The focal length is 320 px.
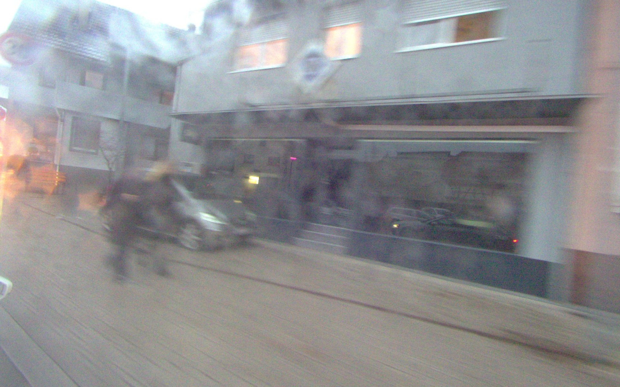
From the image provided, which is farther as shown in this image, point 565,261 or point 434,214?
point 434,214

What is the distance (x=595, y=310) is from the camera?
537 cm

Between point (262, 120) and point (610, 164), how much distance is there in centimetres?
740

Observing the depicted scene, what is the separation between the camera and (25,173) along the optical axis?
14422 millimetres

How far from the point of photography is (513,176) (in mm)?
10233

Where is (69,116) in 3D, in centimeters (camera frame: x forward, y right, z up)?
(1503, -1140, 388)

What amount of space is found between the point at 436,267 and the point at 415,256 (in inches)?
18.3

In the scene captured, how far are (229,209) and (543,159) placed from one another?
20.2ft

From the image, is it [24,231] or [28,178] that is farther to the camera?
[28,178]

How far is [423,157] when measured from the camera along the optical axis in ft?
37.7

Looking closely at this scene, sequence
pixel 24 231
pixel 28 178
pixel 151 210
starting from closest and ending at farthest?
pixel 151 210, pixel 24 231, pixel 28 178

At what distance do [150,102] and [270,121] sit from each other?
10.9m

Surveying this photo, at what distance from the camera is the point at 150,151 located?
18.4 metres

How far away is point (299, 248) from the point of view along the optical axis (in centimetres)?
784

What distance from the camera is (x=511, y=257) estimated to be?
6.00 m

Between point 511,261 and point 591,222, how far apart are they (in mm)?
1410

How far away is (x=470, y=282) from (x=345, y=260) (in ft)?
8.19

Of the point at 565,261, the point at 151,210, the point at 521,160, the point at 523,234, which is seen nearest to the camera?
the point at 151,210

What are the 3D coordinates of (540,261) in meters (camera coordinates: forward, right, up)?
(5.80, 4.17, -1.03)

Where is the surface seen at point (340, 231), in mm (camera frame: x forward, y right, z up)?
(8228, 739, -729)

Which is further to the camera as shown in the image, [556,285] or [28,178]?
[28,178]

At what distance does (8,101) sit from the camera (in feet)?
51.0

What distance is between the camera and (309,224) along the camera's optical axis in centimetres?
852
